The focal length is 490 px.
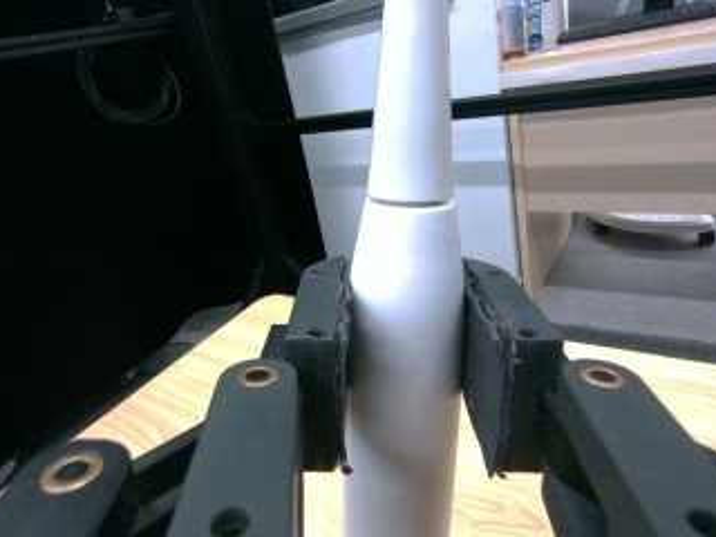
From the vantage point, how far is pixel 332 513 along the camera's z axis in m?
0.331

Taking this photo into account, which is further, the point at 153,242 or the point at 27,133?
the point at 153,242

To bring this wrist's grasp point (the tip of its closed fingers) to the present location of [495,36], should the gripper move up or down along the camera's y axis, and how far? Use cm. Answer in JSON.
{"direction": "up", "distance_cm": 53.6}

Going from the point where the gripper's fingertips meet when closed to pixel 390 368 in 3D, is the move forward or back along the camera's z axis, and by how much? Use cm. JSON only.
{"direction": "back", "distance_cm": 2.1}

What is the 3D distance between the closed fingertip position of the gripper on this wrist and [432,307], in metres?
0.023

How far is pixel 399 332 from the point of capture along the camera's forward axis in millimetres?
90

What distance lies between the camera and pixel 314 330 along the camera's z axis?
0.076m

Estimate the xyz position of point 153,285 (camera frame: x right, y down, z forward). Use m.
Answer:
(-0.583, 0.048, 1.387)

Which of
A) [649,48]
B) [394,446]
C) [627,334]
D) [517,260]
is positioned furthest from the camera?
[517,260]

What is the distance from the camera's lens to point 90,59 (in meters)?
1.178

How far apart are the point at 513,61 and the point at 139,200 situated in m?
1.046

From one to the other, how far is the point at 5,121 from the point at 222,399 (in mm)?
1293

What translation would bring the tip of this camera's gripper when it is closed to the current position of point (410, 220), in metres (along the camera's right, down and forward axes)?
(0.000, -0.015, -0.026)

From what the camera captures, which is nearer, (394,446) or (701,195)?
(394,446)

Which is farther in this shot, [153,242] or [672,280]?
[672,280]

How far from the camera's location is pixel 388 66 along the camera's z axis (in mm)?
84

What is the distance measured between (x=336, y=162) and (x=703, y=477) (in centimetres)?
152.8

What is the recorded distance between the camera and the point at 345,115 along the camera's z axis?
1.209 metres

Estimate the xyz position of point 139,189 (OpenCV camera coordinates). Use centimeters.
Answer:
(-59.4, -21.6, 132.6)

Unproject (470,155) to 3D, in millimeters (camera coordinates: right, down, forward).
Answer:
(319, -319, 1369)

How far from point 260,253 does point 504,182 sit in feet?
2.539

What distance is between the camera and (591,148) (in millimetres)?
1233

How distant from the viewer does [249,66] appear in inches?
54.23

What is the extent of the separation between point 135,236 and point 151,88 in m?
0.402

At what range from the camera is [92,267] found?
124.4 centimetres

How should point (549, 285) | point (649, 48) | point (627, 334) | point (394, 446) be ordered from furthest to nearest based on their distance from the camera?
point (549, 285) > point (627, 334) > point (649, 48) > point (394, 446)

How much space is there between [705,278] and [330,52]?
1298mm
